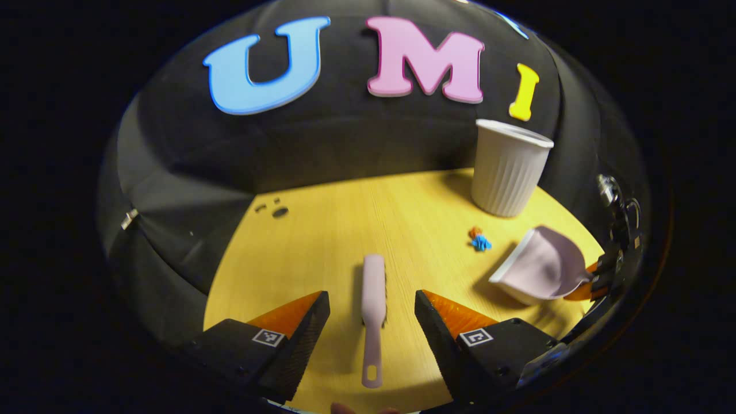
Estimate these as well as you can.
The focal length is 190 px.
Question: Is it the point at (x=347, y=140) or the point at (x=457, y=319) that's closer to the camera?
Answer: the point at (x=457, y=319)

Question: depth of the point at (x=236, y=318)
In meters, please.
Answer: 0.204 metres

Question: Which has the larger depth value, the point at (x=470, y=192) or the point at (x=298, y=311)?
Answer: the point at (x=470, y=192)

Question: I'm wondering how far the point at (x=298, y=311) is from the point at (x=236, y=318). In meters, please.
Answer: 0.256 metres

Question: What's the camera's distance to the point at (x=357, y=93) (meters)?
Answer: 0.331 metres

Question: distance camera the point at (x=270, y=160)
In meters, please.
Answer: 0.418 metres

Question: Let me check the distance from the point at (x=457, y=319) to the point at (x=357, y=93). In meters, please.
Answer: 0.450 metres

